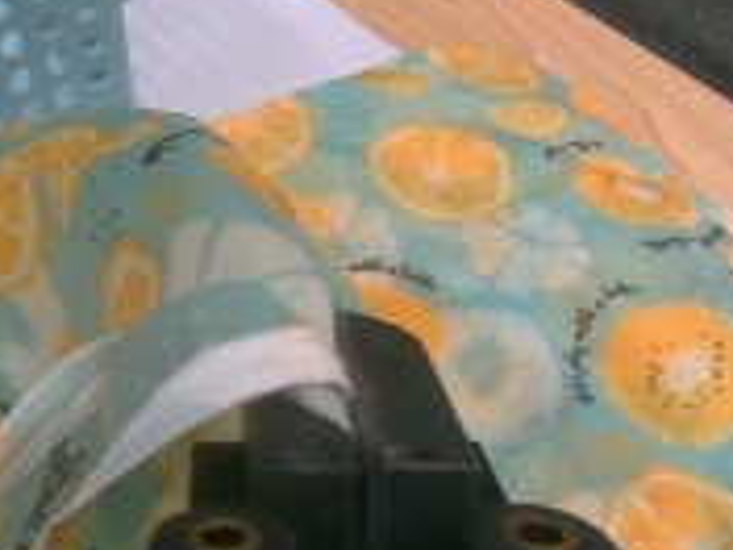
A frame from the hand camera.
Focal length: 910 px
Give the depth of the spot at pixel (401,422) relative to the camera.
8.5cm
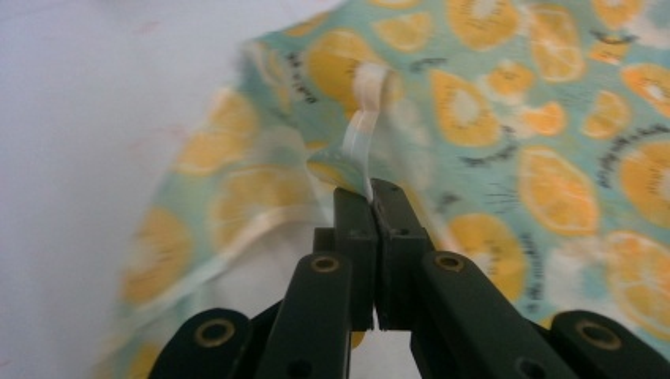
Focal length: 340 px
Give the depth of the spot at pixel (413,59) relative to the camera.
19.0cm
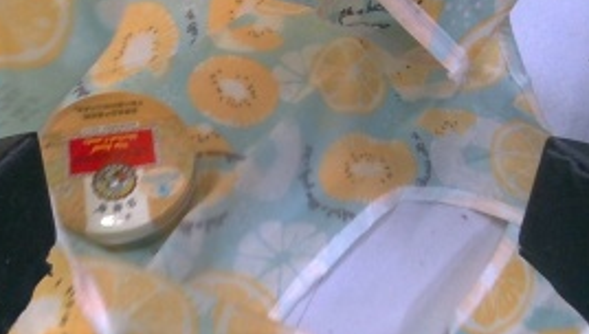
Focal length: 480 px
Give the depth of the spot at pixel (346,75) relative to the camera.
26.0cm
